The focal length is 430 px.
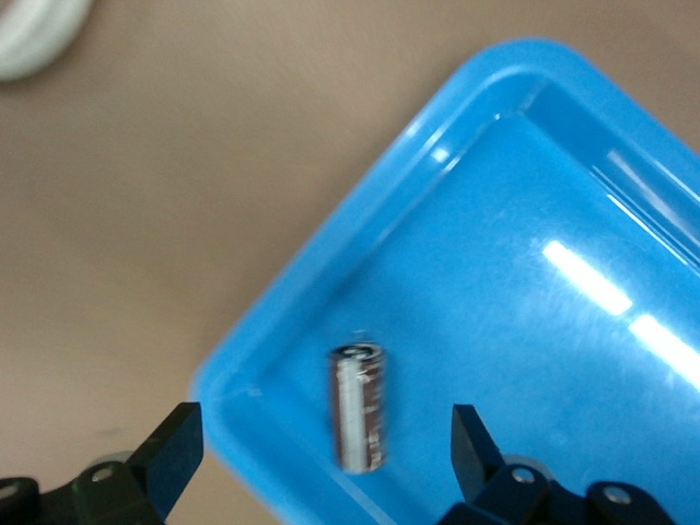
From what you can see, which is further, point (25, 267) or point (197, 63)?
point (25, 267)

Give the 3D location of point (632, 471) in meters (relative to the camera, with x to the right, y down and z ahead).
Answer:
(0.146, 0.107, 0.219)

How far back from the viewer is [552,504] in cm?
9.9

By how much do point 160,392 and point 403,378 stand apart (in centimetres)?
15.7

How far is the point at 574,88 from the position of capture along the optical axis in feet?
0.579

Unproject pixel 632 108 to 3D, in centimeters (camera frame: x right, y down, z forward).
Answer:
(11.5, -6.5, 17.3)

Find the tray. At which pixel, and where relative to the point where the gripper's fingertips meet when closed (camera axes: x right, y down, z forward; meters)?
(525, 273), offset (0.099, -0.059, 0.053)

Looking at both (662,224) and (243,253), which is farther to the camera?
(243,253)

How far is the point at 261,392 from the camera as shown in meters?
0.249

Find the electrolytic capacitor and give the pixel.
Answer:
(359,407)

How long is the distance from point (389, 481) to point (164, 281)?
180 millimetres

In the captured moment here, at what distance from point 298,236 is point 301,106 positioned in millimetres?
71

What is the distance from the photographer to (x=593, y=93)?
175mm

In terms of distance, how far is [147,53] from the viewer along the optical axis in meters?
0.243

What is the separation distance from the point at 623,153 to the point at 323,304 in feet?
0.531

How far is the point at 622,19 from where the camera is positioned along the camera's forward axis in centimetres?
19.7

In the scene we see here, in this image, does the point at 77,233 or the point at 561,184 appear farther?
the point at 77,233

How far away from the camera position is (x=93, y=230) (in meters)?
0.266

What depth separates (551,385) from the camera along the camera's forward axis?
0.727ft
